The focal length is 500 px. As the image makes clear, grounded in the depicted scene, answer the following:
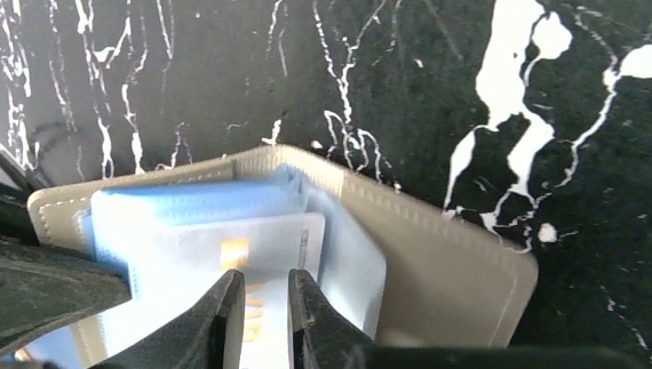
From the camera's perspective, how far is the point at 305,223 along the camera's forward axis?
0.151 m

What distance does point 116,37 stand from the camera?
8.77 inches

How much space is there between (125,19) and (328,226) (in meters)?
0.135

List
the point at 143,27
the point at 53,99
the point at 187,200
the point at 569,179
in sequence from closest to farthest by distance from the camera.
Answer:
the point at 569,179 < the point at 187,200 < the point at 143,27 < the point at 53,99

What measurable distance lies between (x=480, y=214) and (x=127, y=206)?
9.4cm

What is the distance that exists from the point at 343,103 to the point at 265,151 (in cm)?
3.4

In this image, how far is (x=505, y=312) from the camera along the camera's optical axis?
0.129 meters

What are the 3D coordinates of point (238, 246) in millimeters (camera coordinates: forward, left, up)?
(146, 26, -19)

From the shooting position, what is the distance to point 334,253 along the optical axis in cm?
15.8

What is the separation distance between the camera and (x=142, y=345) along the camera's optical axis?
8.4 cm

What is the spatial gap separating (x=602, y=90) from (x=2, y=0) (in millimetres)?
338

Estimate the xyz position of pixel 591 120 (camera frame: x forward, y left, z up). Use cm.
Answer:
(10.6, -5.4, 1.3)

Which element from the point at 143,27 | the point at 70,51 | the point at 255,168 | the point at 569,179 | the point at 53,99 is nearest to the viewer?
the point at 569,179

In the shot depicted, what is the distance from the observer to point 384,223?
0.482 feet

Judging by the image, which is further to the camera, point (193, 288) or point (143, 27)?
point (143, 27)

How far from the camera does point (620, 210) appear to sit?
107 millimetres

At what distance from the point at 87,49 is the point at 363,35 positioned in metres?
0.170

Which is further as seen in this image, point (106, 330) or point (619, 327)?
point (106, 330)

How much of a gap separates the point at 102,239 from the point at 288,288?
57mm

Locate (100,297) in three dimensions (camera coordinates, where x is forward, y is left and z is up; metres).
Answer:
(0.141, 0.068, -0.034)

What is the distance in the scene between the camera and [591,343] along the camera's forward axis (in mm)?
118

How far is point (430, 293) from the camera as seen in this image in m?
0.143

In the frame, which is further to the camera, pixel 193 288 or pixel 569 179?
pixel 193 288
